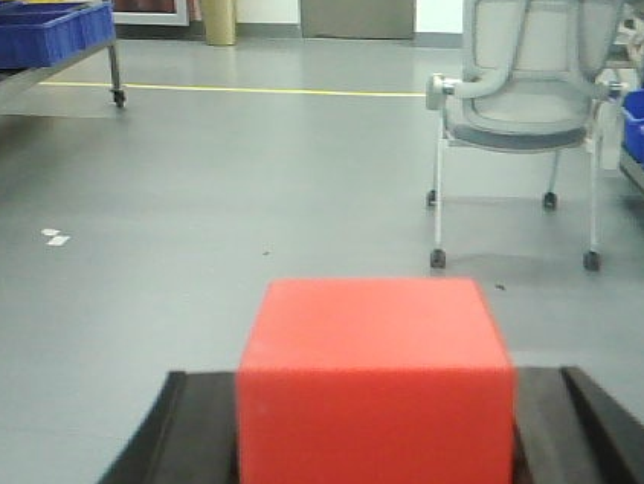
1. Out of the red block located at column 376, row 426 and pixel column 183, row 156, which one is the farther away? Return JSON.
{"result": "pixel column 183, row 156"}
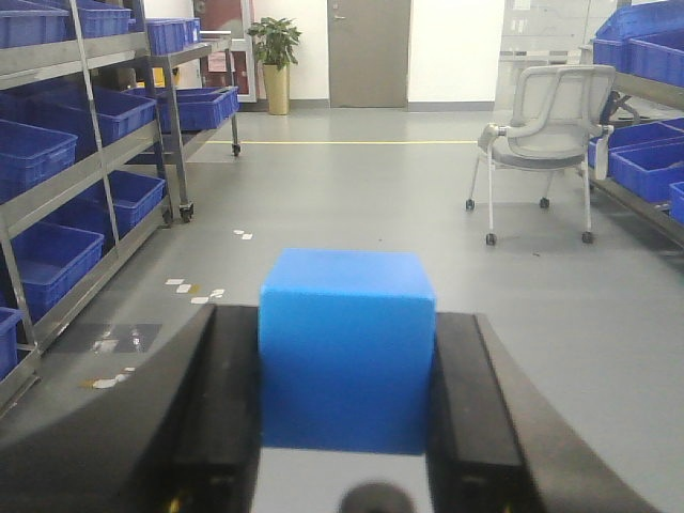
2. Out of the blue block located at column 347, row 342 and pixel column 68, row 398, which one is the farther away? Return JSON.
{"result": "pixel column 68, row 398"}
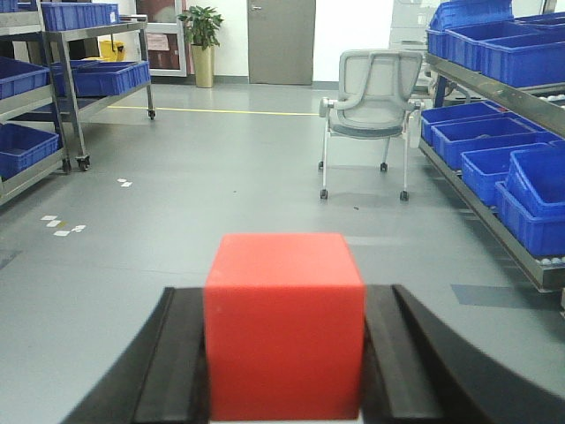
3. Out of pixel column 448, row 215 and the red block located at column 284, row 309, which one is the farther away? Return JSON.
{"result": "pixel column 448, row 215"}
